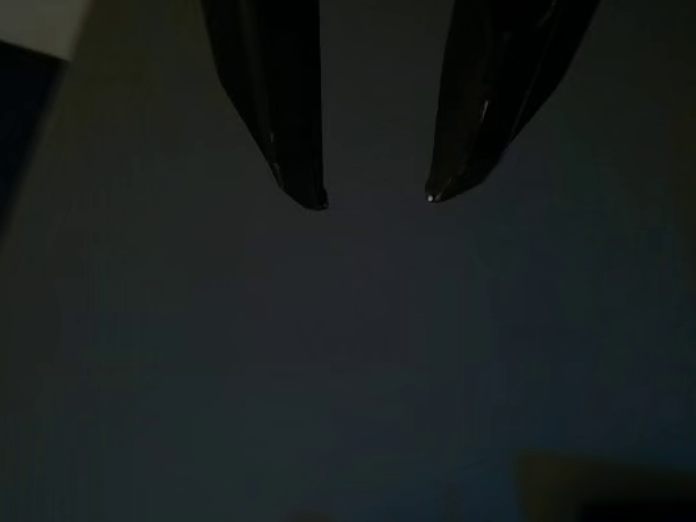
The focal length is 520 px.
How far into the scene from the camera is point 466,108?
0.09 meters

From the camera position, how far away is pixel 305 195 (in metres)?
0.09

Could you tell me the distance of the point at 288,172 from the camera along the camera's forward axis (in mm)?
88

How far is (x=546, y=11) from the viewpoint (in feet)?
0.22

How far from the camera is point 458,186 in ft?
0.32

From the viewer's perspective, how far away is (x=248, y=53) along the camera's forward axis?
0.07 m

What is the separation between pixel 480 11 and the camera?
7.2cm
